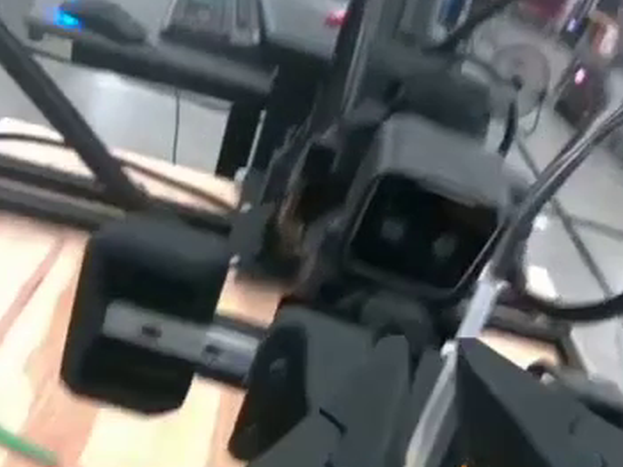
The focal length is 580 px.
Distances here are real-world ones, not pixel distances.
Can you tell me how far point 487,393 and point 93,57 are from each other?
949 millimetres

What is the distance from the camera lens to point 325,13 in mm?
1122

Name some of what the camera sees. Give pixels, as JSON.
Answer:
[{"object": "thin utensil", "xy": [469, 316]}]

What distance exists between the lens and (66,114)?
0.572 m

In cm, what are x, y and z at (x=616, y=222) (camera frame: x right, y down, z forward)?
(213.2, -7.9, 382.4)

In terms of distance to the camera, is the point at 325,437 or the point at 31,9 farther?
the point at 31,9

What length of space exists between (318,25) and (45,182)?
1.866ft

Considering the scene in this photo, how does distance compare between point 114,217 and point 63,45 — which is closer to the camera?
point 114,217

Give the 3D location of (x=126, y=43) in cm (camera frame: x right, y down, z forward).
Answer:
(-27.2, -28.3, 91.4)

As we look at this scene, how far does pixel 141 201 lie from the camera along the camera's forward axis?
630 millimetres

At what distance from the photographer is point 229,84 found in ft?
3.136

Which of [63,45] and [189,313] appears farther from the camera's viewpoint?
[63,45]

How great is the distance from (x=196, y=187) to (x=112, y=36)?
315 millimetres

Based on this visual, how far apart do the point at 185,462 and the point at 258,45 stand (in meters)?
0.716

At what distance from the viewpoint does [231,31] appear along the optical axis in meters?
1.002

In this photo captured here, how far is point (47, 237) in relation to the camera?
2.053 feet

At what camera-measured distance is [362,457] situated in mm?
62

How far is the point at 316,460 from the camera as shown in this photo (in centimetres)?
6.1
